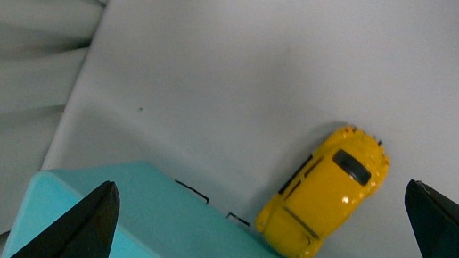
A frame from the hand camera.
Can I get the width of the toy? 43 mm
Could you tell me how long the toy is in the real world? 103 mm
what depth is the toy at 225 mm
